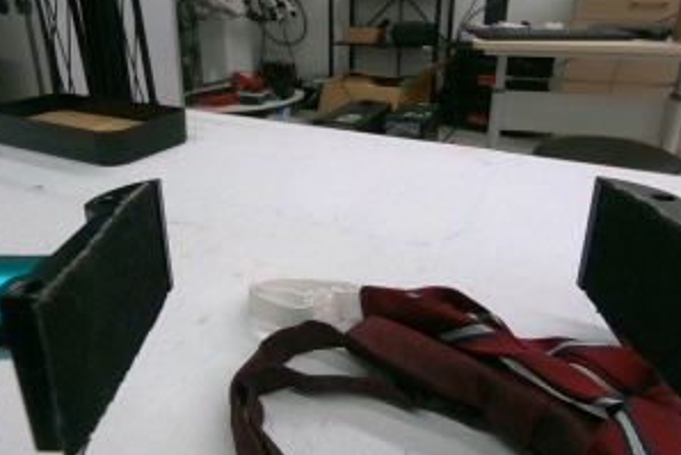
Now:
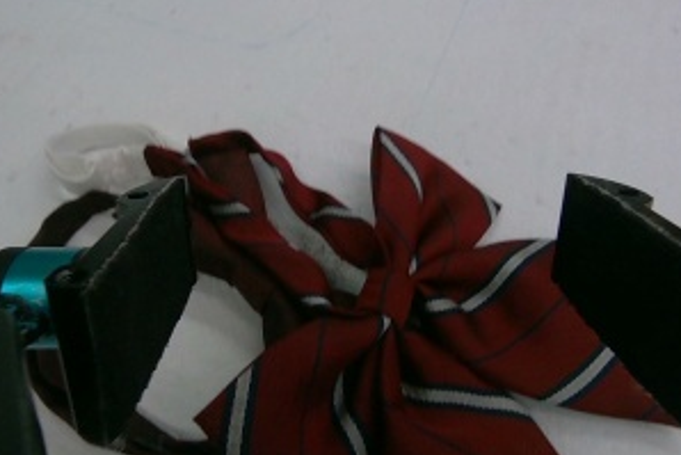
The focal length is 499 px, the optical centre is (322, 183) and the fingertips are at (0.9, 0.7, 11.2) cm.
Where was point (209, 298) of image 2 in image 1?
[434, 437]
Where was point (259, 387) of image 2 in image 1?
out of view
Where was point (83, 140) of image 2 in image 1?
[290, 284]
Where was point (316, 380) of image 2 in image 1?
out of view
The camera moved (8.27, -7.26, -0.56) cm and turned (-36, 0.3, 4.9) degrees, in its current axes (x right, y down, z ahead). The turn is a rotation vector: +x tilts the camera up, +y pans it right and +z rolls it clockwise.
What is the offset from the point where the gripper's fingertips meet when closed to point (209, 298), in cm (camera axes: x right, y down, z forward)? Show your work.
In image 1: (434, 437)
Lens distortion: small
Corrected for the turn = (434, 437) rotated by (36, -0.3, -4.9) degrees = (427, 95)
Shift in x = 427 − 209 = 218 px
Pixels from centre = 427 − 322 = 105 px
Depth = (focal length × move right − pixels from centre × move ahead) / shift = (499 × 8.27 − 105 × (-0.56)) / 218 = (4126.73 − (-58.8)) / 218 = 4185.53 / 218 = 19.2 cm
Right of the camera = (x − centre x) × depth / focal length = (209 − 322) × 19.2 / 499 = -4.3 cm
Down from the camera = (y − centre y) × depth / focal length = (298 − 183) × 19.2 / 499 = 4.4 cm
Offset = (right, down, depth) − fingertips = (-4.3, 4.4, 19.2) − (0.9, 0.7, 11.2) = (-5.2, 3.7, 8.0) cm
If I closed now, would that point be between the fingertips? no
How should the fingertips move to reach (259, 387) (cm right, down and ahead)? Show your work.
In image 1: out of view, so can't triangulate
Depth by eye ≈ 13.6 cm
Right of the camera = (x − centre x) × depth / focal length = (259 − 322) × 13.6 / 499 = -1.7 cm
Down from the camera = (y − centre y) × depth / focal length = (387 − 183) × 13.6 / 499 = 5.6 cm
Offset = (right, down, depth) − fingertips = (-1.7, 5.6, 13.6) − (0.9, 0.7, 11.2) = (-2.6, 4.9, 2.4) cm
If I closed now, would that point be between the fingertips? no
